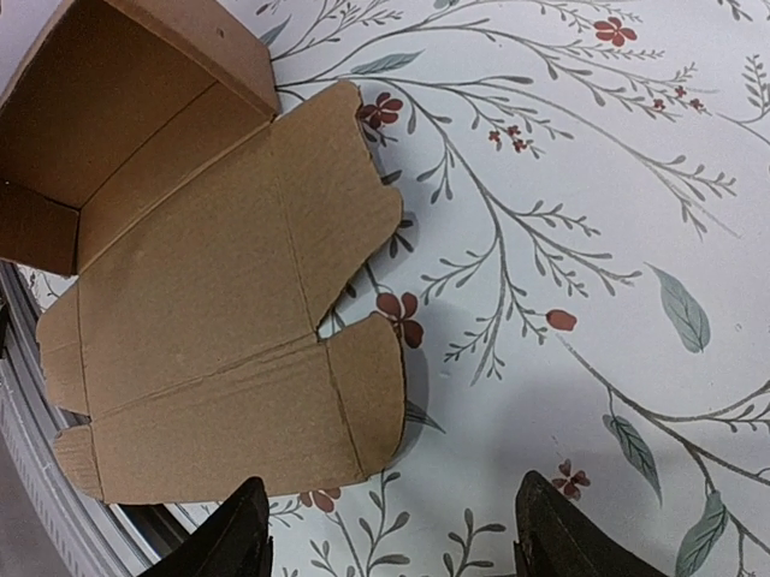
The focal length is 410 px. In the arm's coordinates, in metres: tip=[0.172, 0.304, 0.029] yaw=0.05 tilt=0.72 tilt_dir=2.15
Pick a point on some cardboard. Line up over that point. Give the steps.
Cardboard: at (220, 225)
Where the gripper would land: (420, 475)
Gap right in the picture ~ -0.083 m
Gap up in the picture ~ 0.089 m
Picture right, in the arm's axes = (cos(yaw), sin(yaw)) = (cos(0.05), sin(0.05)) = (0.999, 0.050)
Picture up, in the arm's axes = (-sin(yaw), cos(yaw)) = (-0.050, 0.999)
Move = gap right * picture right + gap up * picture up = -0.083 * (0.999, 0.050) + 0.089 * (-0.050, 0.999) = (-0.087, 0.085) m
Target = tip + move = (0.172, 0.304) + (-0.087, 0.085) = (0.085, 0.389) m
Length of the move = sqrt((-0.087)**2 + 0.085**2) = 0.122 m
Lined up to begin with (within 0.02 m)? 0.122 >= 0.02, so no
